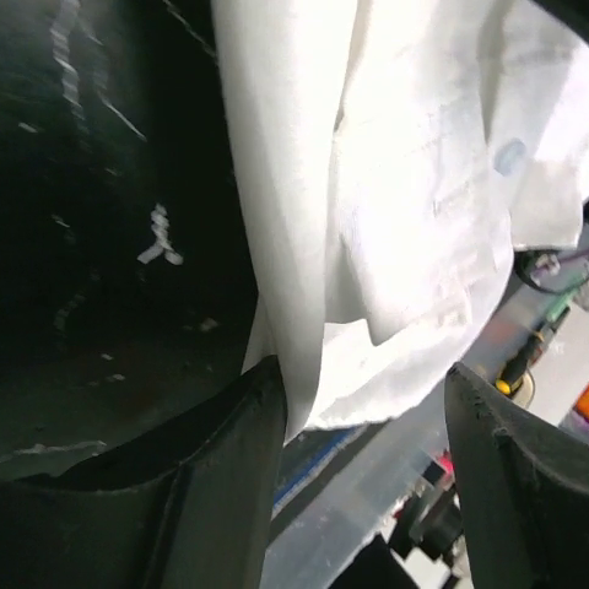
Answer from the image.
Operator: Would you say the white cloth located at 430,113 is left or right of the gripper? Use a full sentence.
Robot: From the hand's current position, the white cloth located at 430,113 is to the right.
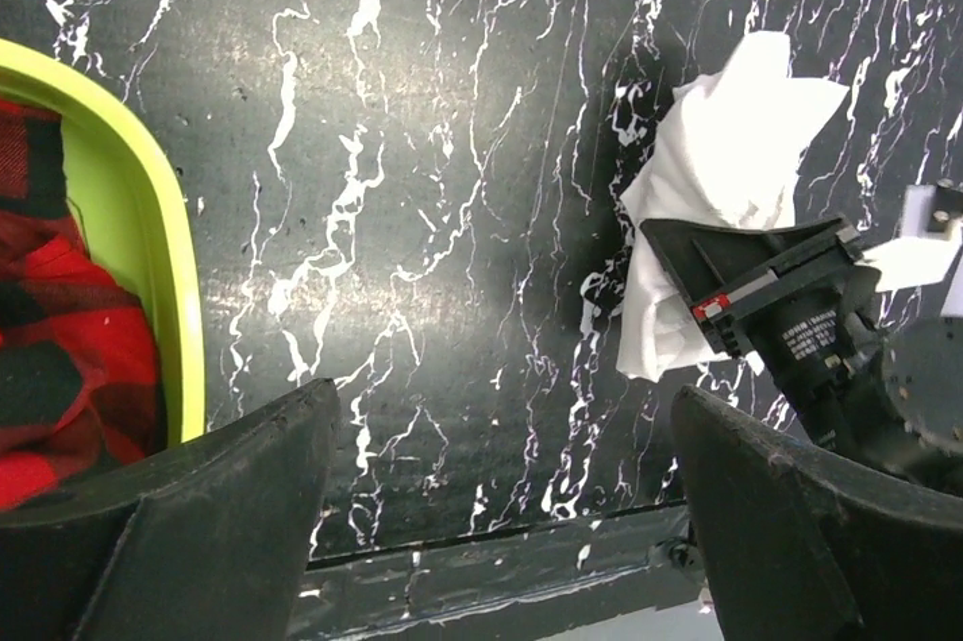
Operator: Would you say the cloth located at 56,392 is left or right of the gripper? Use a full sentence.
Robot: From the hand's current position, the cloth located at 56,392 is to the left.
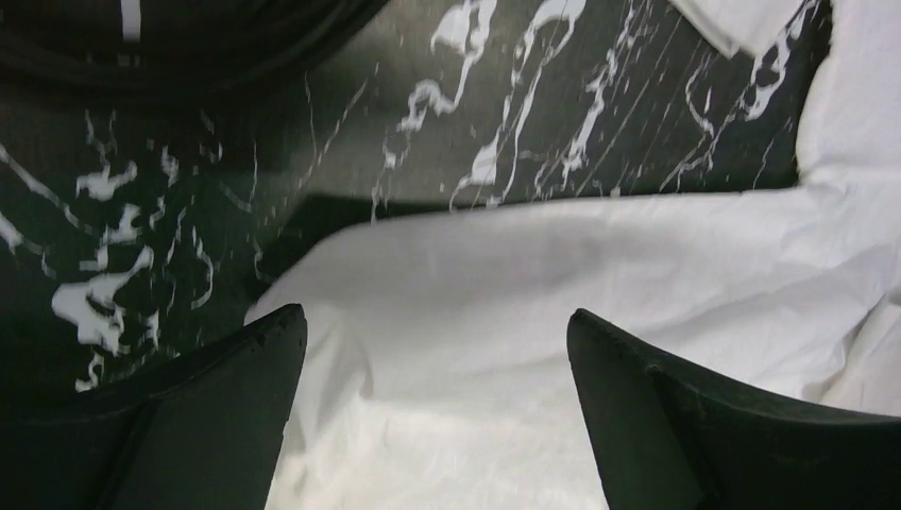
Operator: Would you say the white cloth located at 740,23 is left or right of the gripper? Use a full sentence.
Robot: From the hand's current position, the white cloth located at 740,23 is to the right.
